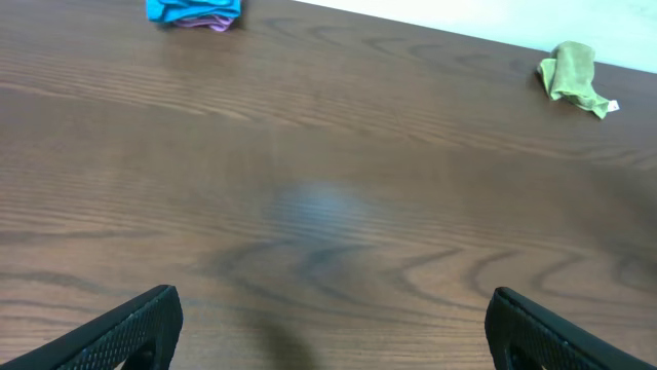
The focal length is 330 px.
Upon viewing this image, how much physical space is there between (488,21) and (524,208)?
0.482 metres

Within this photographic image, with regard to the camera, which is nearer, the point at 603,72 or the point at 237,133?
the point at 237,133

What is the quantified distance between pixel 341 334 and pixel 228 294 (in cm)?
12.4

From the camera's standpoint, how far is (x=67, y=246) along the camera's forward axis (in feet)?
1.097

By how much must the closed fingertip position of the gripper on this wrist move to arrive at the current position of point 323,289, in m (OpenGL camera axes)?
(-0.007, -0.081, -0.273)

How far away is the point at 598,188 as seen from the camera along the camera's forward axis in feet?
1.857

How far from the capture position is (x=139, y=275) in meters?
0.334

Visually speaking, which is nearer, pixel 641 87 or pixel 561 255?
pixel 561 255

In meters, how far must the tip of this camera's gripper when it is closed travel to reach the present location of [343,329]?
0.281

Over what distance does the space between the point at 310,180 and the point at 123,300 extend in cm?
24.4

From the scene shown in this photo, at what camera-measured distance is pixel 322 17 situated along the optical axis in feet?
2.193

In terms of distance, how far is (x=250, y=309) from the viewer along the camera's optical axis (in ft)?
1.116

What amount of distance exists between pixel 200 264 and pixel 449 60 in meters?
0.611

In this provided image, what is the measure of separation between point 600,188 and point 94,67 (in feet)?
2.700

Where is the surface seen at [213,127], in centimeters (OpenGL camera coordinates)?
(-16.2, 7.9, -45.7)

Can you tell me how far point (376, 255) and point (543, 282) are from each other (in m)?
0.232

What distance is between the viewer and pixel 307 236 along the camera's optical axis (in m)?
0.398

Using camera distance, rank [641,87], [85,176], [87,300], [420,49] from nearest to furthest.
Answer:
[87,300] < [85,176] < [420,49] < [641,87]

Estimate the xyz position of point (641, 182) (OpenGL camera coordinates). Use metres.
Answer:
(0.563, 0.005, -0.600)

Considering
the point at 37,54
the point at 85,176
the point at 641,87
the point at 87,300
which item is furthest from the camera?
the point at 641,87

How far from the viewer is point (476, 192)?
1.631 ft

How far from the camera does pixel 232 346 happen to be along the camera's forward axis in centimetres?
31.8

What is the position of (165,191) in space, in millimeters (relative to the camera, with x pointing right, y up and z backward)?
(-195, -7, -390)

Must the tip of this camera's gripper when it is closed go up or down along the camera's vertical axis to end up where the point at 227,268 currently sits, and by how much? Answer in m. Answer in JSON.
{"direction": "down", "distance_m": 0.056}

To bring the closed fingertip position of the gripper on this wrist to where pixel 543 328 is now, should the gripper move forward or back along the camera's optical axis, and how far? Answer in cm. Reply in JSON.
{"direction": "back", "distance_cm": 2.5}

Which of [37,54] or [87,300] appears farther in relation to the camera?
[37,54]

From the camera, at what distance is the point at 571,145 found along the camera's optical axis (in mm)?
615
